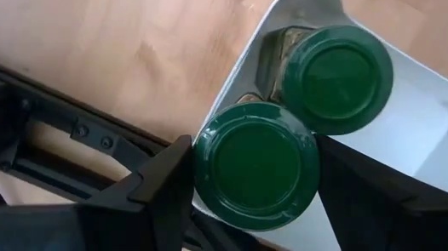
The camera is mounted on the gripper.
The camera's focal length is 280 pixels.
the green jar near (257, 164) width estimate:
4.1 cm
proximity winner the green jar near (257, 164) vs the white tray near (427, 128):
the green jar
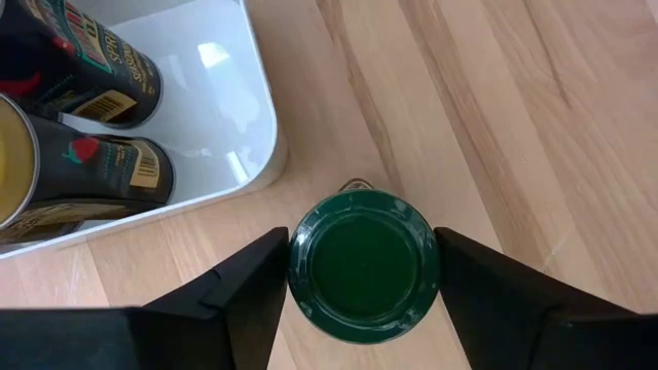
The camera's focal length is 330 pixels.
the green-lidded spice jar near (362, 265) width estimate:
4.2 cm
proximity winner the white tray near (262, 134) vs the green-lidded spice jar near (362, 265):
the green-lidded spice jar
